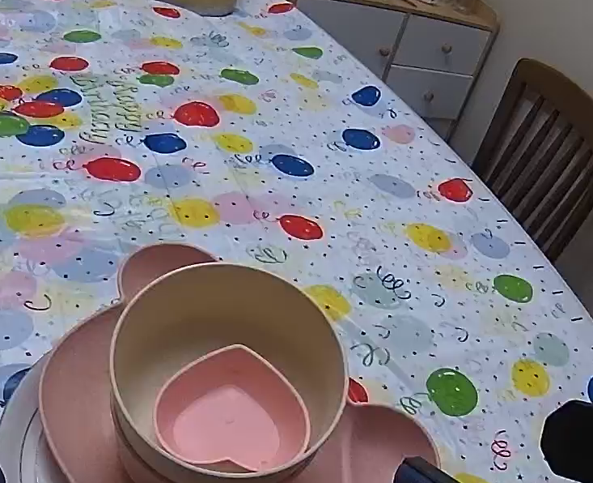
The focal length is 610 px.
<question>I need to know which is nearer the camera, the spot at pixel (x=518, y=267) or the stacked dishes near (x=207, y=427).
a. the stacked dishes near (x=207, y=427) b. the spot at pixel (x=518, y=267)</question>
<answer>a</answer>
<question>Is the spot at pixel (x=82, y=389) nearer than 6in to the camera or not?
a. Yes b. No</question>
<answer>b</answer>
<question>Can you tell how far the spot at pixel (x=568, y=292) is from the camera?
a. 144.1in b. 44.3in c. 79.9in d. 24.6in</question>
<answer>d</answer>
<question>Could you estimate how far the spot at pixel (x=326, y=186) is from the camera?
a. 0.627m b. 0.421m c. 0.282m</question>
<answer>a</answer>
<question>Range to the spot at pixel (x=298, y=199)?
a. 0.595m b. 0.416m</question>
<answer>a</answer>
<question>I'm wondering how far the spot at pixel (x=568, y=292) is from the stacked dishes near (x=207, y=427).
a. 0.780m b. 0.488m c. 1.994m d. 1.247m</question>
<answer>b</answer>
